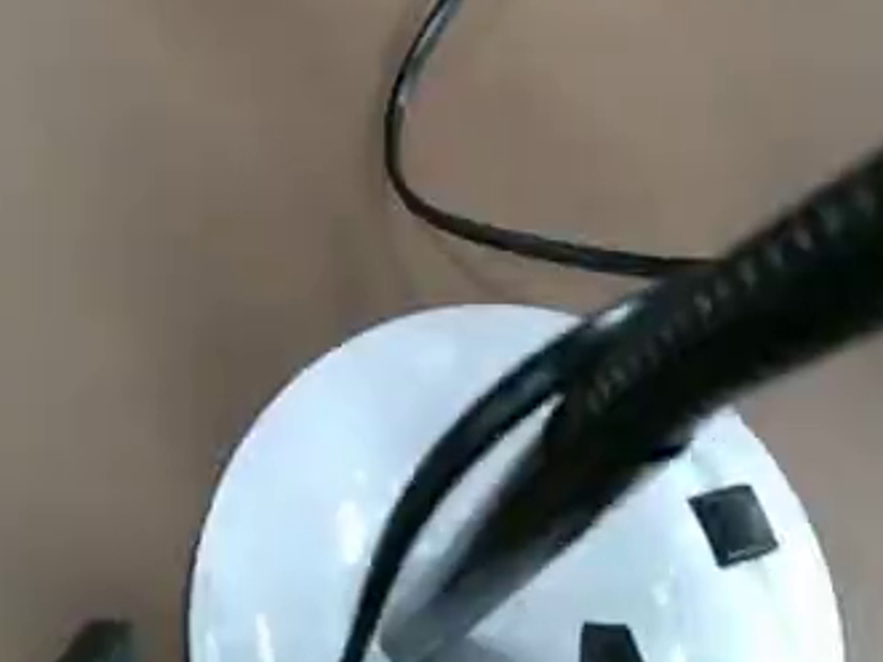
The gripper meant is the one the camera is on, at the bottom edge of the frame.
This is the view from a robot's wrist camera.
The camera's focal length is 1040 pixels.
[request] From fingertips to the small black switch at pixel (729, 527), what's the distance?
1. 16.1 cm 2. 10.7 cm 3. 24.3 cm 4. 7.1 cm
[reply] 2. 10.7 cm
